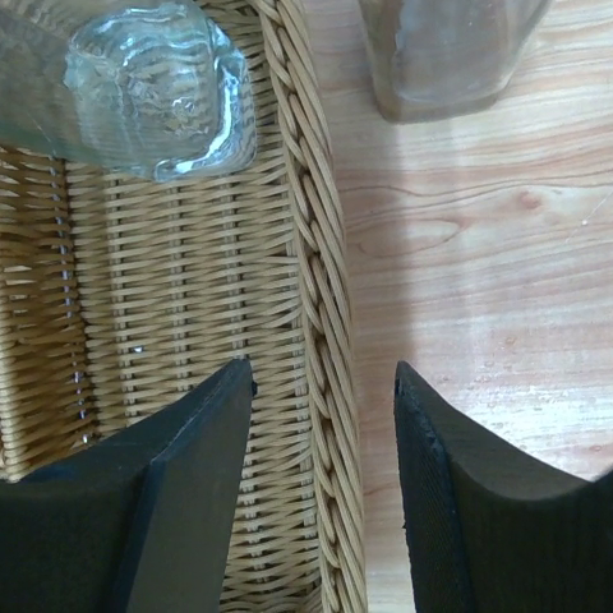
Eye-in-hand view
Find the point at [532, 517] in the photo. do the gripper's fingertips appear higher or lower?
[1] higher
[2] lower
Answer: [1]
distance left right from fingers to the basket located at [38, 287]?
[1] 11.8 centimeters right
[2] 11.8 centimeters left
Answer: [2]
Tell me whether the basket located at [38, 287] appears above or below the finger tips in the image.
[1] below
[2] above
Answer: [2]
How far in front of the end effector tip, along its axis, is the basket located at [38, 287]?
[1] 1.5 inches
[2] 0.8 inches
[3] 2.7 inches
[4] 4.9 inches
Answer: [3]
